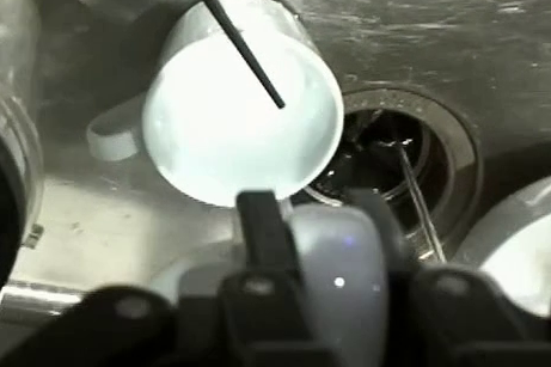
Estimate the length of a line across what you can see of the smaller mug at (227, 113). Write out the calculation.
Actual size ≈ 9.1 cm
Opposite edges: (160, 56), (308, 182)
Size in pixels = sqrt((308 - 160)^2 + (182 - 56)^2) = 194 px
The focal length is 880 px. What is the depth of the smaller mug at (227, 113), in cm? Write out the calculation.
Depth = focal length * actual size / size in pixels = 880 * 9.1 / 194 = 41.3 cm
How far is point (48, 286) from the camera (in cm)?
51.8
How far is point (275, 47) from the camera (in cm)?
37.1
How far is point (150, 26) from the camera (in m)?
0.437
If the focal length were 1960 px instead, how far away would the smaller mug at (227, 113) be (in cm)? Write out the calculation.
Depth = focal length * actual size / size in pixels = 1960 * 9.1 / 194 = 91.9 cm
